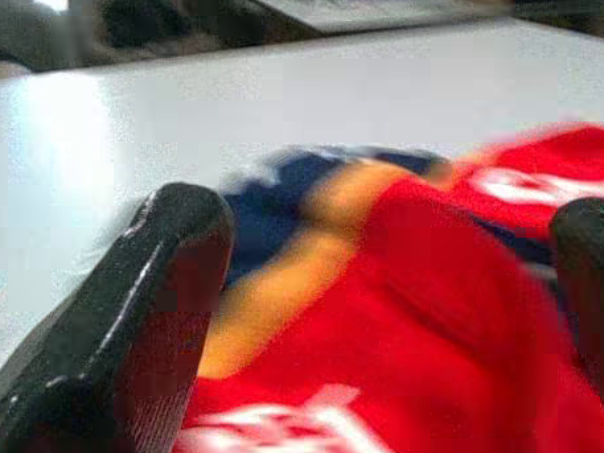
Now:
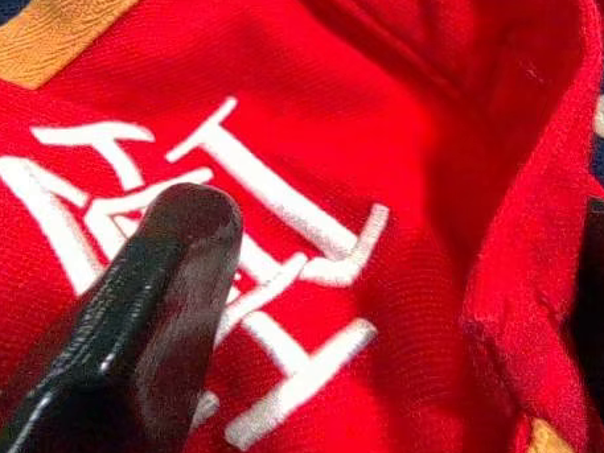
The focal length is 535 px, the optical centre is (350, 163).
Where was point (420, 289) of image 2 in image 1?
out of view
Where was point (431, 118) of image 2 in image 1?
[491, 385]
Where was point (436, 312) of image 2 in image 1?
out of view
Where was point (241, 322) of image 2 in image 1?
out of view
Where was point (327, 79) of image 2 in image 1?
[419, 360]
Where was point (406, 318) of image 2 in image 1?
out of view
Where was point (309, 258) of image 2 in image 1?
out of view
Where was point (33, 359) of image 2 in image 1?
on the gripper
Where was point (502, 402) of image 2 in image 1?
on the gripper
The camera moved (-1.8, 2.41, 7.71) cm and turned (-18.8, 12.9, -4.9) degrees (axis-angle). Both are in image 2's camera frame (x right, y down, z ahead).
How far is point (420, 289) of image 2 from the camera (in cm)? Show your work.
In image 1: out of view, so can't triangulate
Depth: about 9.5 cm
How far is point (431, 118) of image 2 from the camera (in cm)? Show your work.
In image 1: (491, 385)
Lens distortion: small
With the camera's turn undone = (491, 385) rotated by (18.8, -12.9, 4.9) degrees = (351, 199)
Shift in y = 199 - 118 = 81 px
Pixels from centre = 199 - 163 = 36 px
Depth = (focal length * move down - pixels from centre * move ahead) / shift = (535 * 2.41 - 36 * 7.71) / 81 = (1289.35 - 277.56) / 81 = 1011.79 / 81 = 12.5 cm
